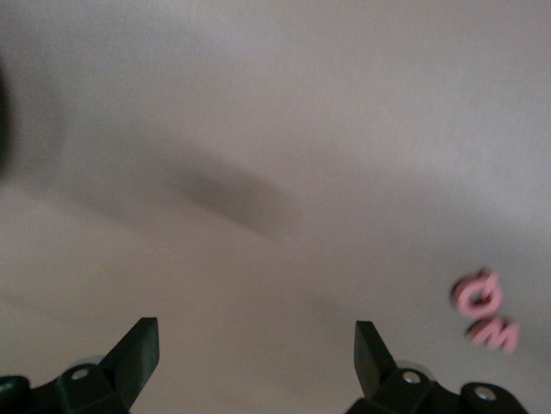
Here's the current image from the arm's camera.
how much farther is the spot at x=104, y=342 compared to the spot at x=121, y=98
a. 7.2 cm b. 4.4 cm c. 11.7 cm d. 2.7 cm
a.

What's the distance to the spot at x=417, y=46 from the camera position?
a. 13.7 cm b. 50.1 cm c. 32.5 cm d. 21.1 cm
d.

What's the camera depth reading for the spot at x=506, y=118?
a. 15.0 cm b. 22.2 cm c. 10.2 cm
b.

